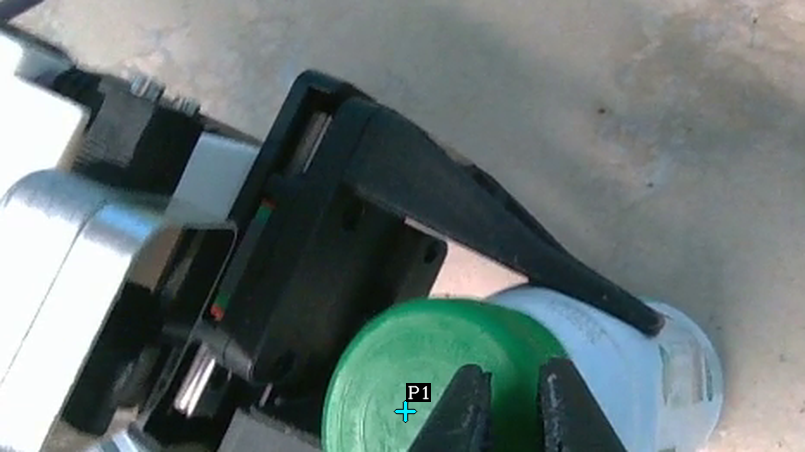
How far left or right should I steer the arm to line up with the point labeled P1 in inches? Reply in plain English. Around 0.7 in to the left.
